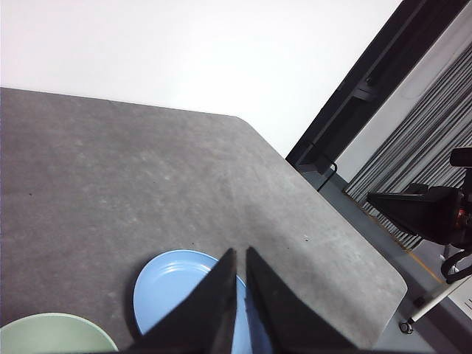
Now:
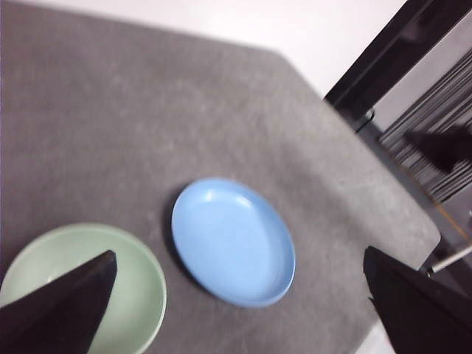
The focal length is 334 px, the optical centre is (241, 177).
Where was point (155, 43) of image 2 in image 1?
[121, 119]
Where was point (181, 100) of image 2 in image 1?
[145, 172]
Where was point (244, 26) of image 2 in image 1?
[206, 98]
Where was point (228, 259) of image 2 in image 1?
hidden
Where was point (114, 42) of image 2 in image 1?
[80, 121]
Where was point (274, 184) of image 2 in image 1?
[240, 248]
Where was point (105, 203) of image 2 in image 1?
[64, 285]
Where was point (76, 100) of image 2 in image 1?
[39, 181]
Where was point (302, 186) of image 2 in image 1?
[267, 247]
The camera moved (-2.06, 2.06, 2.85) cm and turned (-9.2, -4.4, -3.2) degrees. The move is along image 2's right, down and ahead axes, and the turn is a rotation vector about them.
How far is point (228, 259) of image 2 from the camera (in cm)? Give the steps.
Match in image 1: hidden, so can't triangulate
Depth ≈ 46.7 cm
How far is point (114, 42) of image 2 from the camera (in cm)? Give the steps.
Match in image 1: (80, 121)
Lens distortion: small
Without the rotation = (80, 121) rotated by (9.2, 4.4, 3.2) degrees = (109, 58)
Parallax in y = 58 − 42 = 16 px
Pixels from centre = 58 − 177 = -119 px
Depth = (focal length × move down − pixels from centre × move ahead) ÷ parallax = (334 × 2.06 − (-119) × 2.85) ÷ 16 = (688.04 − (-339.15)) ÷ 16 = 1027.19 ÷ 16 = 64.2 cm
